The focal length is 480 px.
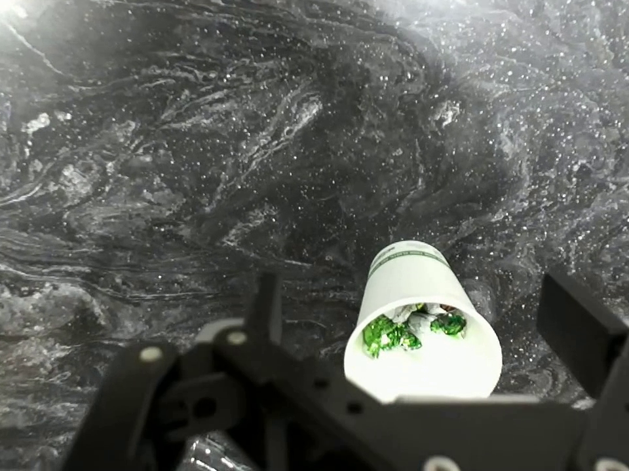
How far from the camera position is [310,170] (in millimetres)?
360

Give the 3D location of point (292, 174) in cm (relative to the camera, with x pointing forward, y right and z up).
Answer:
(36.2, -1.7, 4.6)

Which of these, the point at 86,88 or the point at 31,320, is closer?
the point at 86,88

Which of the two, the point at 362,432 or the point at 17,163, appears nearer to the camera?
the point at 362,432

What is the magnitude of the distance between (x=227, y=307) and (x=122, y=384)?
0.326 meters

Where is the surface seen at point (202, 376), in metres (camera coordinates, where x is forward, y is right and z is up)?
(0.112, -0.026, -0.033)

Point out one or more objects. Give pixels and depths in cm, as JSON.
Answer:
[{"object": "paper cup", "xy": [415, 284], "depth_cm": 28.8}]

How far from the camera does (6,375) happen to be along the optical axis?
48.1 centimetres

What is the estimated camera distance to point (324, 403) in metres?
0.086

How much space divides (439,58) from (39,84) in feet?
0.936

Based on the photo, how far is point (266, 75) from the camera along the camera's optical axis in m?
0.335

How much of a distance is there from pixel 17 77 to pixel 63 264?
0.156 m

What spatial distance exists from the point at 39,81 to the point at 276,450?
354mm

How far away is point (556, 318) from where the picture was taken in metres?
0.148

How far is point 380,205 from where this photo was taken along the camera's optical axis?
36.6cm

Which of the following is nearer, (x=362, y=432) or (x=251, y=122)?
(x=362, y=432)

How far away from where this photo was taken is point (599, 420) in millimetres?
80

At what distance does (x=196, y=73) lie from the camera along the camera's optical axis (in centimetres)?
33.9
